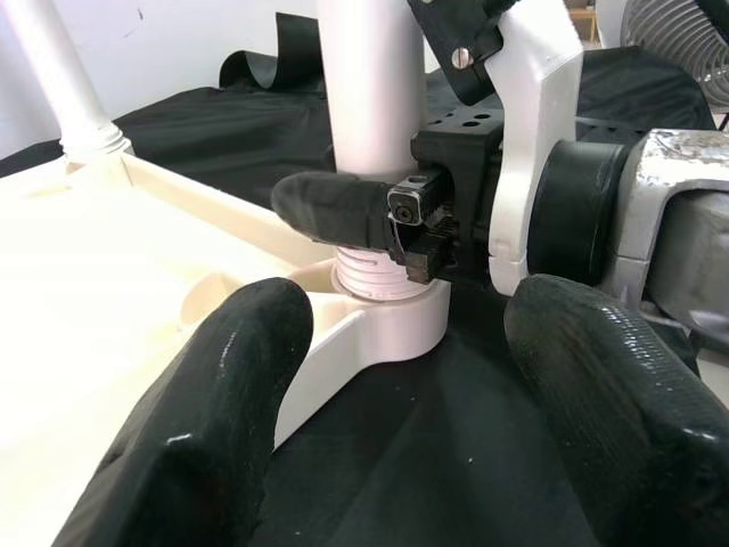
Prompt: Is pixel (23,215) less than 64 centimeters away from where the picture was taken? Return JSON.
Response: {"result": true}

